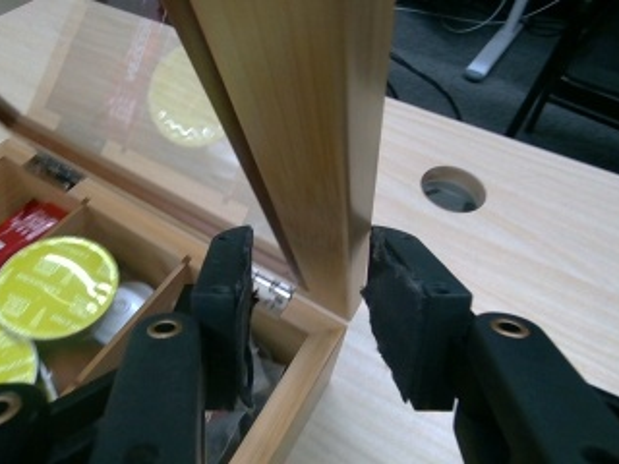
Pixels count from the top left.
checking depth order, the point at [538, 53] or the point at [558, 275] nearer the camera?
The point at [558, 275].
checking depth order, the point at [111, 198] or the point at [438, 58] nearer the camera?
The point at [111, 198].
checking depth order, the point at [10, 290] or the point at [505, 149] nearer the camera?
The point at [10, 290].
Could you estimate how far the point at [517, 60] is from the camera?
64.7 inches.
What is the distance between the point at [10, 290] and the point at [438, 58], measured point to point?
67.3 inches.
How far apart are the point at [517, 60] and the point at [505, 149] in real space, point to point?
60.0 inches.
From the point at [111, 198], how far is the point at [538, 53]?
74.4 inches.
